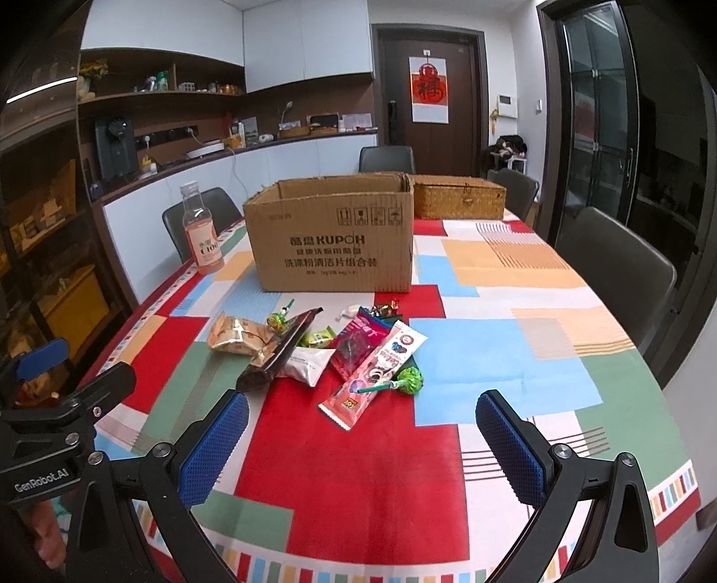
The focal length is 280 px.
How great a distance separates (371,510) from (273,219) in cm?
35.1

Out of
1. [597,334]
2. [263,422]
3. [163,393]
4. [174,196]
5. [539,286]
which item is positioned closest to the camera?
[263,422]

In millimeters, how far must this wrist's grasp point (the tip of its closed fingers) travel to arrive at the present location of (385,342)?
162

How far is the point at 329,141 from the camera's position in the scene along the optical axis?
1.838 metres

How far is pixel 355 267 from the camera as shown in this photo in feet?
1.257

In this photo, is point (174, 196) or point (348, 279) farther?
point (174, 196)

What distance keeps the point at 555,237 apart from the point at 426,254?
1.870 meters

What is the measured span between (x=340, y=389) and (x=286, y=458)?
0.086 m

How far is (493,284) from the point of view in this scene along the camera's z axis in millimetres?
411

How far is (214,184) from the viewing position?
1.306 meters

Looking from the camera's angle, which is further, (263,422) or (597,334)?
(597,334)

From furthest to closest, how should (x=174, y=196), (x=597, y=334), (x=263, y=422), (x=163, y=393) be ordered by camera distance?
(x=174, y=196)
(x=597, y=334)
(x=163, y=393)
(x=263, y=422)

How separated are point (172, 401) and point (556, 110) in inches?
91.87

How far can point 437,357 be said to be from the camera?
11.74 inches

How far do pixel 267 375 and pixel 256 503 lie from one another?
0.389 ft

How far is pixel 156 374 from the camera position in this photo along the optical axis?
0.288 m

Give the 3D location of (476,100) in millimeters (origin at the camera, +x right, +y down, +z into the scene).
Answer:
(1029, -1889, 1812)

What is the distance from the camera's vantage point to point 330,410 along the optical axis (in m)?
0.249

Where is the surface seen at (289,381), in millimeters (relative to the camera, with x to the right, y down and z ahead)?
(-78, 78, 283)

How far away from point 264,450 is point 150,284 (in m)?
1.109

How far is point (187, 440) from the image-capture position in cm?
6.8

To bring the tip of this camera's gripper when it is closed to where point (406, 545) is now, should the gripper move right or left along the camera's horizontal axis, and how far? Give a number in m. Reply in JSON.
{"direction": "right", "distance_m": 0.031}

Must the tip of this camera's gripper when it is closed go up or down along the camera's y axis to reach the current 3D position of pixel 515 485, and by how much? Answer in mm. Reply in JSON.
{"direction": "down", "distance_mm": 21}

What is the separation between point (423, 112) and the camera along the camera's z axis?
6.544 feet

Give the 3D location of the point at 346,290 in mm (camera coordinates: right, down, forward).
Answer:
(-24, -27, 411)

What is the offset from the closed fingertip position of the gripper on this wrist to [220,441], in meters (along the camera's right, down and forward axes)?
(-0.051, 0.010, -0.049)

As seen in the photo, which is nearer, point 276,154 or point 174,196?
point 174,196
